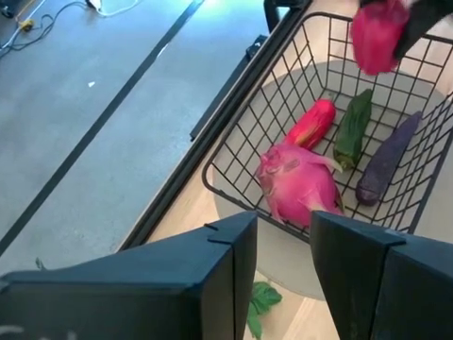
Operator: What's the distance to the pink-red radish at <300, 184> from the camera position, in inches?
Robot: 13.8 in from the camera.
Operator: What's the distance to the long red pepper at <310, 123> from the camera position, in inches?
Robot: 17.6 in from the camera.
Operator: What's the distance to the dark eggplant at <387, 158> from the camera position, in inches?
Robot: 15.8 in from the camera.
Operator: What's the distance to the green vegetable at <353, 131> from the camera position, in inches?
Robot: 16.8 in from the camera.
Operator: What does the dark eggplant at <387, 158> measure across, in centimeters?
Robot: 3.4 cm, roughly.
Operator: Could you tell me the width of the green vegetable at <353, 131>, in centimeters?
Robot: 3.7 cm
